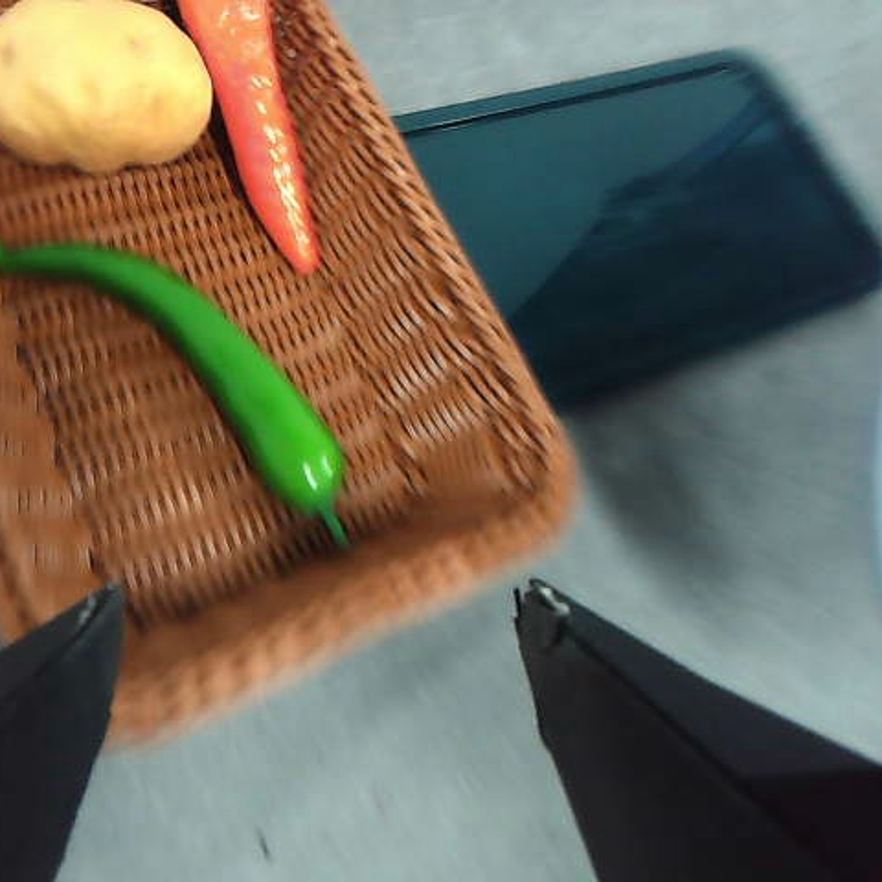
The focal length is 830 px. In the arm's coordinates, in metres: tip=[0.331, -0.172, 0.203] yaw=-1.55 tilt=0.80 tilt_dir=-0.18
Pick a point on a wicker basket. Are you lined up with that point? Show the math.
Wicker basket: at (96, 469)
Going straight down, the gripper lands at: (223, 726)
Offset right in the image ≈ -0.051 m
Offset up in the image ≈ 0.086 m
Image right, in the arm's axes = (cos(yaw), sin(yaw)) = (cos(-1.55), sin(-1.55)) = (0.021, -1.000)
Image up, in the arm's axes = (-sin(yaw), cos(yaw)) = (1.000, 0.021)
Move = offset right × image right + offset up × image up = -0.051 × (0.021, -1.000) + 0.086 × (1.000, 0.021) = (0.085, 0.053) m
New position = tip + move = (0.331, -0.172) + (0.085, 0.053) = (0.416, -0.119) m
Length of the move = √(0.085² + 0.053²) = 0.100 m
Lined up (within 0.02 m)? 0.100 ≥ 0.02, so no
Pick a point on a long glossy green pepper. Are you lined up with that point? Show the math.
Long glossy green pepper: at (296, 454)
Going straight down, the gripper lands at: (223, 726)
Offset right in the image ≈ 0.018 m
Offset up in the image ≈ 0.086 m
Image right, in the arm's axes = (cos(yaw), sin(yaw)) = (cos(-1.55), sin(-1.55)) = (0.021, -1.000)
Image up, in the arm's axes = (-sin(yaw), cos(yaw)) = (1.000, 0.021)
Move = offset right × image right + offset up × image up = 0.018 × (0.021, -1.000) + 0.086 × (1.000, 0.021) = (0.086, -0.016) m
New position = tip + move = (0.331, -0.172) + (0.086, -0.016) = (0.417, -0.188) m
Length of the move = √(0.086² + (-0.016)²) = 0.087 m
Lined up (within 0.02 m)? 0.087 ≥ 0.02, so no
